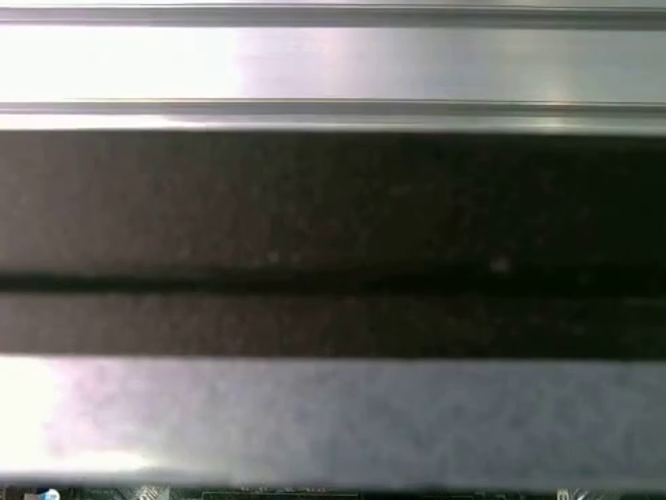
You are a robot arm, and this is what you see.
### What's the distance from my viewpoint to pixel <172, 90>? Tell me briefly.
21.8 cm, roughly.

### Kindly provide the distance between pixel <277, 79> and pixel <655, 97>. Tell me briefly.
Straight line: 14.8 cm.

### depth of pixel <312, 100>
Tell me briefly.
It's roughly 21.4 cm from the lens.

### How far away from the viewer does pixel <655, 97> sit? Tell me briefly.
Estimated at 20.8 cm.

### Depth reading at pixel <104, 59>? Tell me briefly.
Somewhere near 22.0 cm.

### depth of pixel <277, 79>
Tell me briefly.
Its depth is about 21.6 cm.

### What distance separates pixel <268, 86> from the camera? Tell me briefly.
Maybe 21.6 cm.

